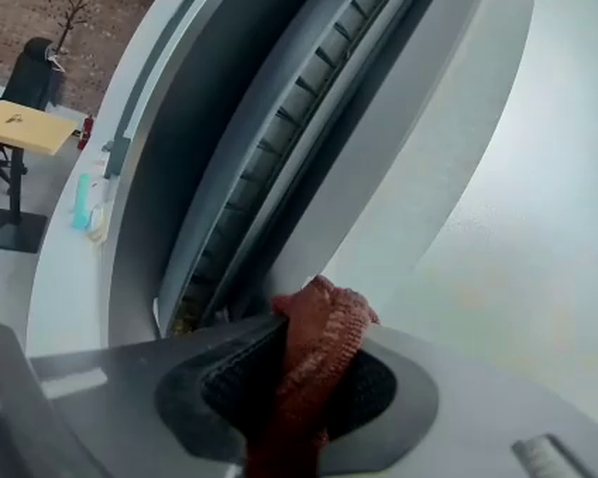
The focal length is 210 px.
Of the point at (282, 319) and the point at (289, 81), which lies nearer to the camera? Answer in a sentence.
Out of the point at (282, 319) and the point at (289, 81), closest to the camera is the point at (289, 81).
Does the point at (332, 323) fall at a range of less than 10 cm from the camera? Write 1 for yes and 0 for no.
1
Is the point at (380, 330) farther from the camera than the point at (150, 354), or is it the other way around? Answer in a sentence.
Of the point at (380, 330) and the point at (150, 354), the one farther from the camera is the point at (380, 330).
